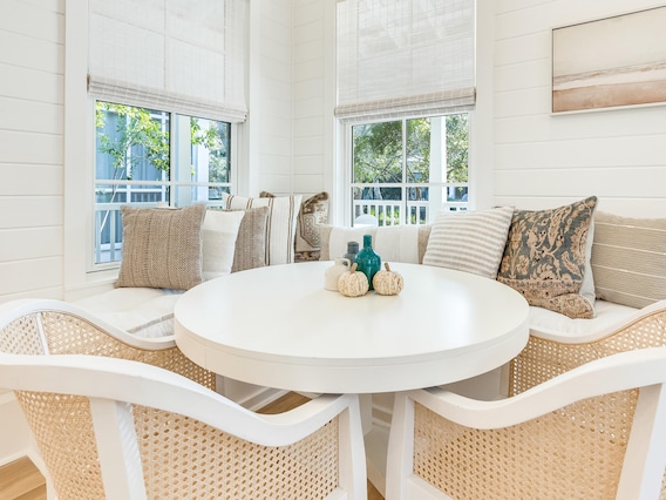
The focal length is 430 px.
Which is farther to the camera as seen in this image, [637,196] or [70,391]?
[637,196]

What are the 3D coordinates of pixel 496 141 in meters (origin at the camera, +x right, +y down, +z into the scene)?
(0.97, -0.64, 2.54)

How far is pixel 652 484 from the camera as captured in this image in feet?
2.01

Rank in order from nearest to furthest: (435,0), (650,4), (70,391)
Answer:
(70,391) < (650,4) < (435,0)

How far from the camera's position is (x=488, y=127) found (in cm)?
255

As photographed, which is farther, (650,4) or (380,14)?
(380,14)

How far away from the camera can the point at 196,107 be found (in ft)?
9.08

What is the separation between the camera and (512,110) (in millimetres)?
2472

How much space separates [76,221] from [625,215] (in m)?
2.74

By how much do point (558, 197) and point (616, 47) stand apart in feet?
2.55

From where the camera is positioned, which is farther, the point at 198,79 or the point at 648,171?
the point at 198,79

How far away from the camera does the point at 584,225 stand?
1.81m

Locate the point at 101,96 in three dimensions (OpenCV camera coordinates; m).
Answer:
(-1.20, -0.80, 2.30)

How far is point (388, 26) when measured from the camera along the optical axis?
296 cm

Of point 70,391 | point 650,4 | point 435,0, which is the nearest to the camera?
point 70,391

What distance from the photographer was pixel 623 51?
2117 mm

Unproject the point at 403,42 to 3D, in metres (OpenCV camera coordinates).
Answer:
(0.48, -1.39, 2.90)

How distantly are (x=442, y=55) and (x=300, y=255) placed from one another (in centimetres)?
158

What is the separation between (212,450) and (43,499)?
1413 mm

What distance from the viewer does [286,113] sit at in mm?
3389

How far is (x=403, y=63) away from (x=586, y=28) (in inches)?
43.0

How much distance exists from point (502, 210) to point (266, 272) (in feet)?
3.91

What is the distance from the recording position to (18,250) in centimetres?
198
